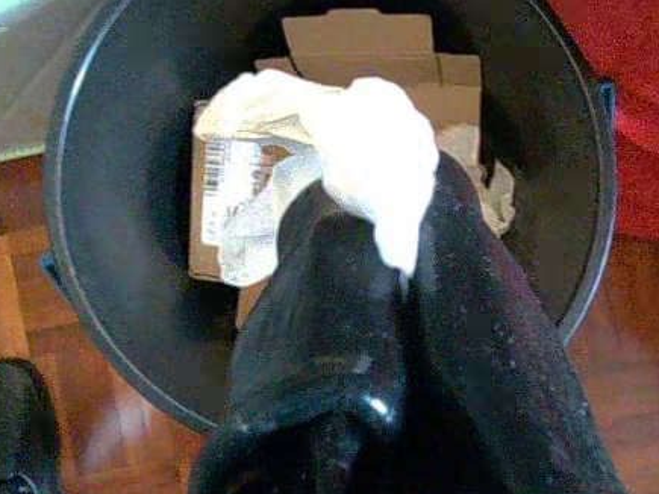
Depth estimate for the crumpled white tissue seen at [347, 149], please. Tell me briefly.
Around 0.068 m.
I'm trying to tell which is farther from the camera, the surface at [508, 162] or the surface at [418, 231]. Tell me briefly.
The surface at [508, 162], I'd say.
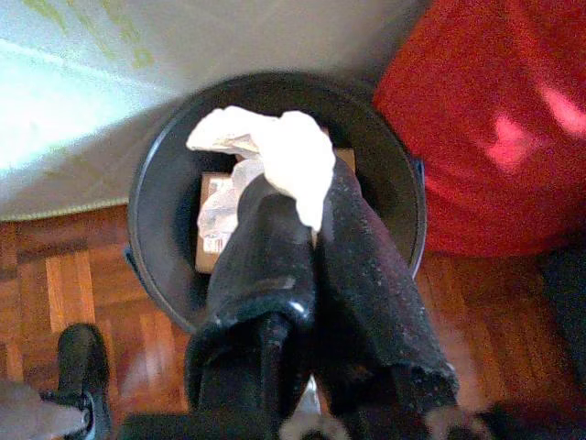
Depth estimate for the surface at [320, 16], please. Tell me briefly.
Around 0.324 m.
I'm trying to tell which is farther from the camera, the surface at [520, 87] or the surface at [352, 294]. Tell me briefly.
The surface at [520, 87], I'd say.
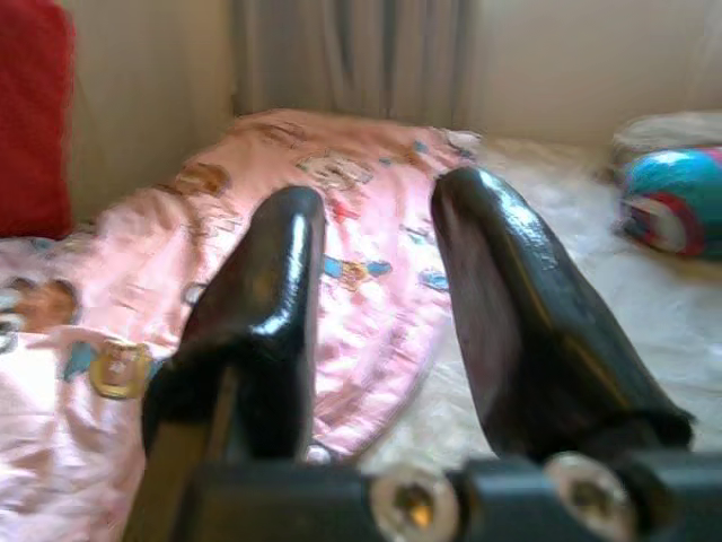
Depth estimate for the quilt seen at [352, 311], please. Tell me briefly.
Around 0.684 m.
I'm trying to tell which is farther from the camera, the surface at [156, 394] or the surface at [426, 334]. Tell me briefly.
The surface at [426, 334], I'd say.
